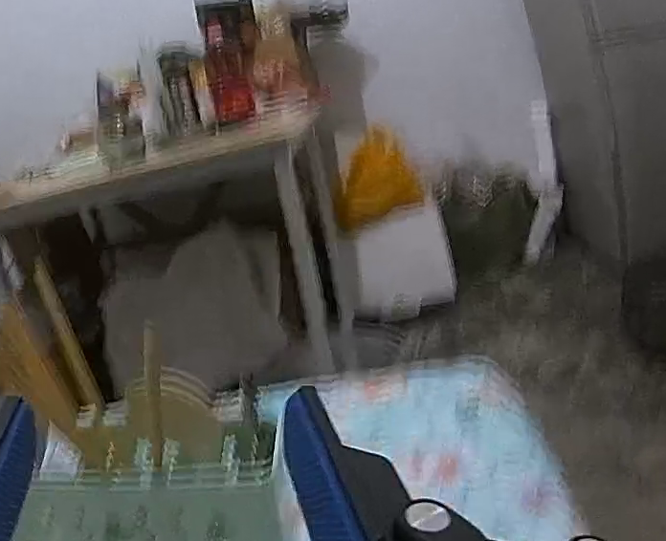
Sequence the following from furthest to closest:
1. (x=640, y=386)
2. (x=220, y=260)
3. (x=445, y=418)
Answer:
(x=220, y=260) → (x=640, y=386) → (x=445, y=418)

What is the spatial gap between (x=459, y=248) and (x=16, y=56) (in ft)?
6.884

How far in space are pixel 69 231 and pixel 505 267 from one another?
5.538 feet

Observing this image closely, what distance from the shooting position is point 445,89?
2262 millimetres

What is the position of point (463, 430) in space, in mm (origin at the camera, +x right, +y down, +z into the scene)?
(114, 130, 475)

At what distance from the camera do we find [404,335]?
1861mm

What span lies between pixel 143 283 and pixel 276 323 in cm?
41.0

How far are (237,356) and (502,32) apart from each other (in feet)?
5.298

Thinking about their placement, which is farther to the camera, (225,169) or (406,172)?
(406,172)

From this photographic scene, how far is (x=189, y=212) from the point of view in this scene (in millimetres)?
2133

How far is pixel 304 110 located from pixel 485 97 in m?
1.028

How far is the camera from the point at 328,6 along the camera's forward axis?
2.067m

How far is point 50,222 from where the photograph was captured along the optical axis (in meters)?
2.009

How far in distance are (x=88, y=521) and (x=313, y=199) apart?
181.7cm

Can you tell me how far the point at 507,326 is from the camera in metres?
1.770

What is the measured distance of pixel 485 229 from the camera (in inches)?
81.22

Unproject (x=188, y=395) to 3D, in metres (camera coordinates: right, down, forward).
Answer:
(-0.073, 0.065, 0.293)

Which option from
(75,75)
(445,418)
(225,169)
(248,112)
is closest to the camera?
(445,418)

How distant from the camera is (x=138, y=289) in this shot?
157.7 centimetres

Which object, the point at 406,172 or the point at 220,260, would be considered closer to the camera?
the point at 220,260

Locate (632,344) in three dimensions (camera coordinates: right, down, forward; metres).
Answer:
(0.853, 0.197, 1.483)

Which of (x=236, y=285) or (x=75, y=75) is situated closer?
(x=236, y=285)

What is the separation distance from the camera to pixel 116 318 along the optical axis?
153.8 centimetres
